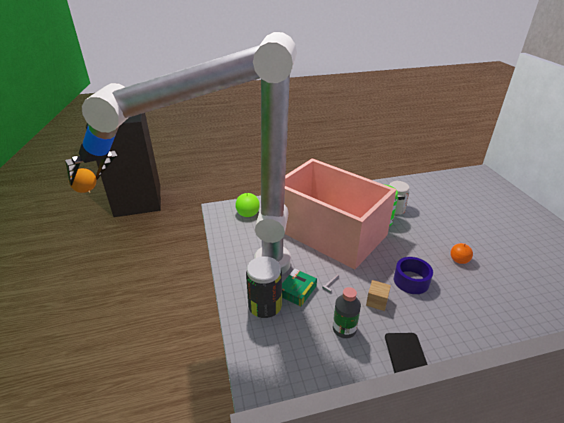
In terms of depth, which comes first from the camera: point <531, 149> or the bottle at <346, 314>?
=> bottle at <346, 314>
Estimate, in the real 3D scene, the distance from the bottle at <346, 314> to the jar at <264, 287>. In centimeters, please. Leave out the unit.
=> 19.4
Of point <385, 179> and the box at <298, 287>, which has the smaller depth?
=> box at <298, 287>
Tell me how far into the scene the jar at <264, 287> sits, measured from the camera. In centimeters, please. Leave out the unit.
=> 90.9
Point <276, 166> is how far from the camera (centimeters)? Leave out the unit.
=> 91.4
